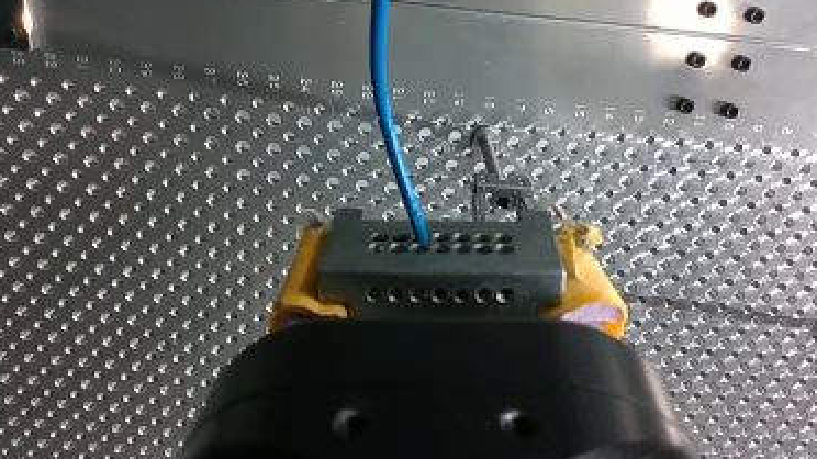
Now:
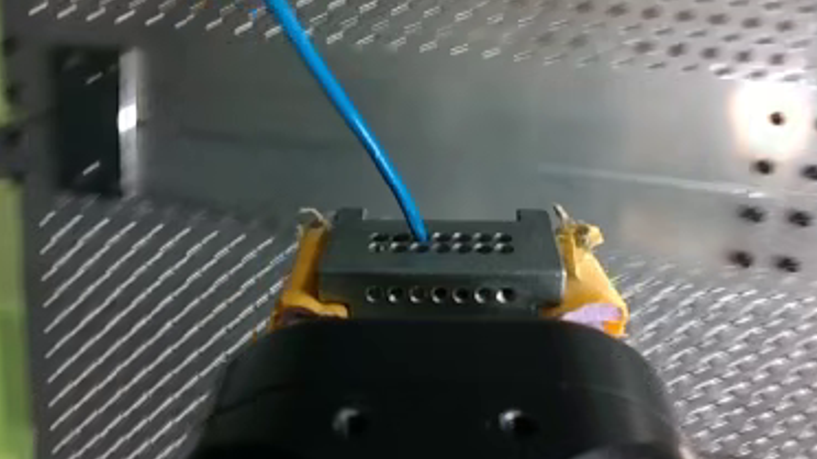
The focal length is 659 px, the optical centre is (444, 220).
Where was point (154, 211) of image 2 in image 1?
[61, 65]
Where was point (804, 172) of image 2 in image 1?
[744, 14]
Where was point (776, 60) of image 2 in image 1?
out of view
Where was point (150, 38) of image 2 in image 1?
out of view
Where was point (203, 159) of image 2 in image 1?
[114, 3]
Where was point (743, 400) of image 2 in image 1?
[681, 246]
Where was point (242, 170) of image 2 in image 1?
[160, 15]
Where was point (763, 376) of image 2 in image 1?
[700, 222]
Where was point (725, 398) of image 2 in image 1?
[664, 244]
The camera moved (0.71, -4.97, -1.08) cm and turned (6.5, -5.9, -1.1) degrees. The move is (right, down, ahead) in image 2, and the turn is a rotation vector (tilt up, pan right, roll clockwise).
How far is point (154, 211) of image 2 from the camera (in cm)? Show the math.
Same point in image 1: (61, 65)
Lens distortion: small
With the camera's turn undone = (61, 65) rotated by (-6.5, 5.9, 1.1) degrees = (155, 142)
Parallax in y = 142 - 211 = -69 px
Pixels from centre = 142 - 220 = -78 px
Depth = (focal length · move down - pixels from centre · move ahead) / parallax = (659 · (-4.97) - (-78) · (-1.08)) / (-69) = (-3275.23 - 84.24) / (-69) = -3359.47 / (-69) = 48.7 cm
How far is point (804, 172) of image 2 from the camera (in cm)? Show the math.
Same point in image 1: (744, 14)
Lens distortion: small
With the camera's turn undone = (744, 14) rotated by (-6.5, 5.9, 1.1) degrees = (823, 91)
Parallax in y = 91 - 172 = -81 px
Pixels from centre = 91 - 220 = -129 px
Depth = (focal length · move down - pixels from centre · move ahead) / parallax = (659 · (-4.97) - (-129) · (-1.08)) / (-81) = (-3275.23 - 139.32) / (-81) = -3414.55 / (-81) = 42.2 cm
